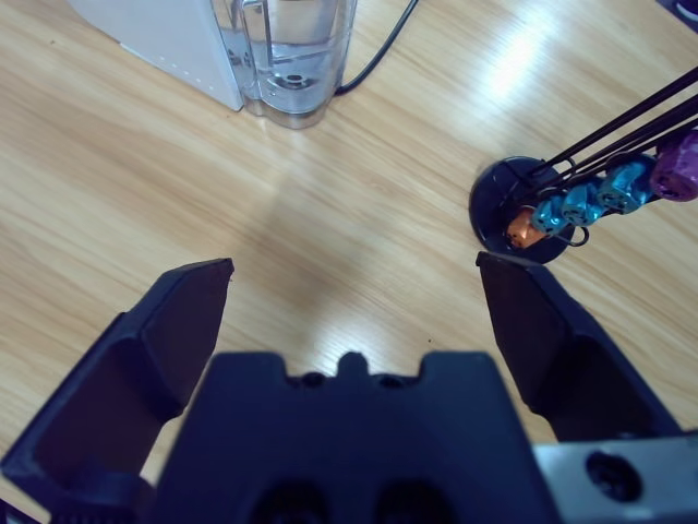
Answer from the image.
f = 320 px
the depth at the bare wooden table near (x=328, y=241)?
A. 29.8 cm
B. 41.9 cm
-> A
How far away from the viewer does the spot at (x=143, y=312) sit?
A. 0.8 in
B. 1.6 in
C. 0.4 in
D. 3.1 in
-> D
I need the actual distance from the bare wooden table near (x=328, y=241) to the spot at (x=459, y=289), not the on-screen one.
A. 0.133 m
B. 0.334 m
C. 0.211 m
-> A
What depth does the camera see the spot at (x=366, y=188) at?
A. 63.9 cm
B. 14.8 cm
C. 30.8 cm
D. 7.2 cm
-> C
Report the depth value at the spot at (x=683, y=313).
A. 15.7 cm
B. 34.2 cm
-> B
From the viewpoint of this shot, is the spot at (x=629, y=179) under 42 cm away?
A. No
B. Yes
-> B
